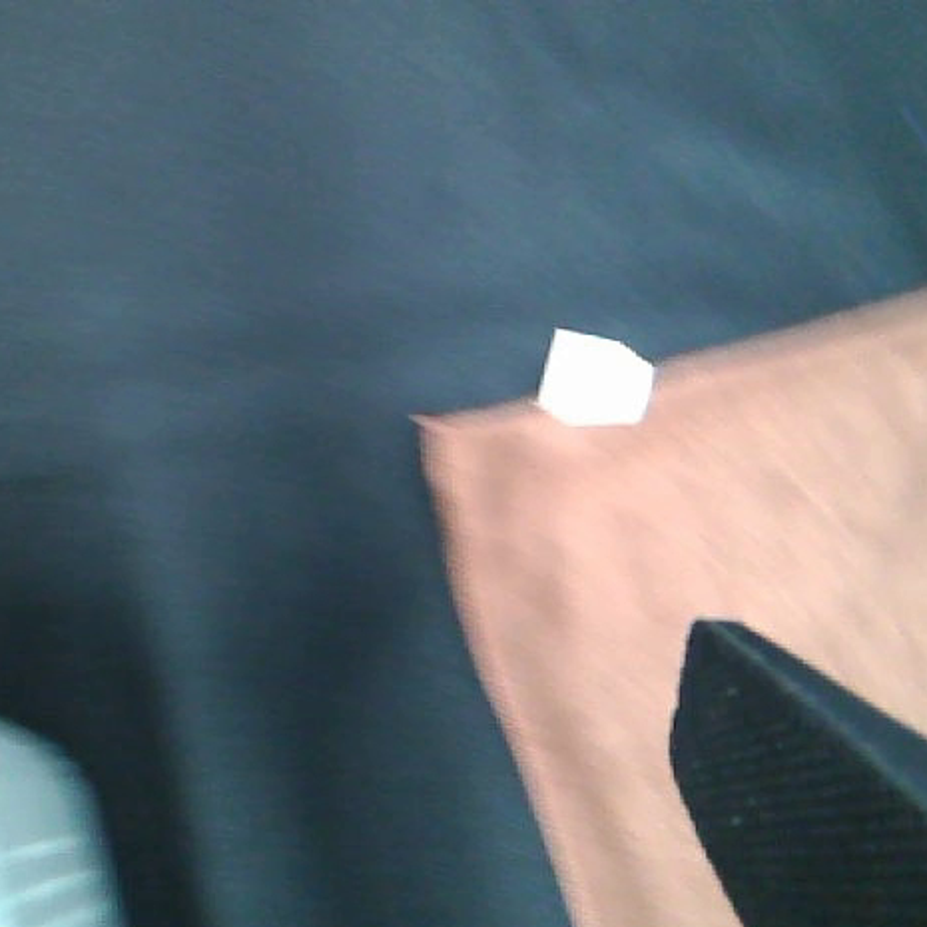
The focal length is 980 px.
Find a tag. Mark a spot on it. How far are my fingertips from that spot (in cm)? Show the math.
Where the fingertips would meet: pixel (324, 693), depth ≈ 12.1 cm
Tag: pixel (593, 379), depth ≈ 41.6 cm
Ahead = object depth − fingertip depth = 41.6 − 12.1 = 29.5 cm
Right of the fingertips ≈ 11.3 cm
Down from the fingertips ≈ -5.5 cm
Total distance = √(ahead² + right² + down²) = √(29.5² + 11.3² + (-5.5)²) = 32.1 cm
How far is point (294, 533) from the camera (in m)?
0.396
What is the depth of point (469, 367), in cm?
41.7
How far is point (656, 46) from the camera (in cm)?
47.1
